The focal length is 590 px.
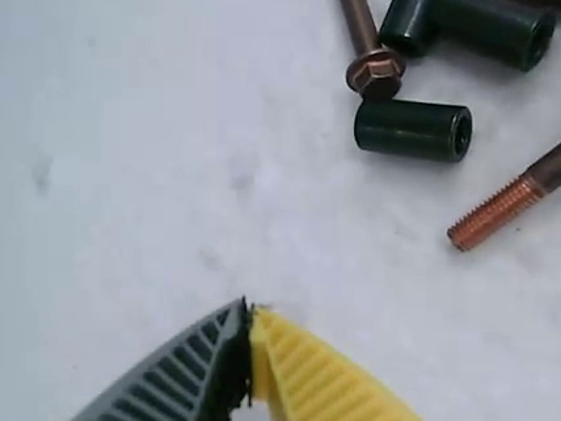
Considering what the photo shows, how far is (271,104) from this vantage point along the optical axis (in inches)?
8.54

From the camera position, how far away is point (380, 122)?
0.553ft

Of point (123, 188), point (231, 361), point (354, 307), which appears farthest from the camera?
point (123, 188)

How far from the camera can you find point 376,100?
0.579 ft

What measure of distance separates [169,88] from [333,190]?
0.085m

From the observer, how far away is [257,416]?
0.191m

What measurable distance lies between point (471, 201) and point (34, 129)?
196 millimetres

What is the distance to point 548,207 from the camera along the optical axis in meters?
0.163

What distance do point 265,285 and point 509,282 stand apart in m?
0.079

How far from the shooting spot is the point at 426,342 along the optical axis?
6.88 inches

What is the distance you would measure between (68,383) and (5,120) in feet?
0.432

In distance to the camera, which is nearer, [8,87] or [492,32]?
[492,32]

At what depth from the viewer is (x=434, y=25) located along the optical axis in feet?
0.573

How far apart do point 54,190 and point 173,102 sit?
6.7cm

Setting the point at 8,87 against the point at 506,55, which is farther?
the point at 8,87

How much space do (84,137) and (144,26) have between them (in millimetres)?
53

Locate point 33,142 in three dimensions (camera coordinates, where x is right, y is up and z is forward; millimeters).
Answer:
(-112, 31, 269)

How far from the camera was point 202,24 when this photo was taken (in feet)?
0.778

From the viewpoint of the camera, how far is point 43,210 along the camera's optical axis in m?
0.257

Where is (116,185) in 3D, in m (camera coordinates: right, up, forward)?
(-0.067, 0.010, 0.242)

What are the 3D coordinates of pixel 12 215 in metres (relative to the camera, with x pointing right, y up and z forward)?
(-0.120, -0.002, 0.266)

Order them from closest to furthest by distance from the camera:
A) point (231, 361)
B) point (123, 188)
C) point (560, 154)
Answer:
point (231, 361)
point (560, 154)
point (123, 188)
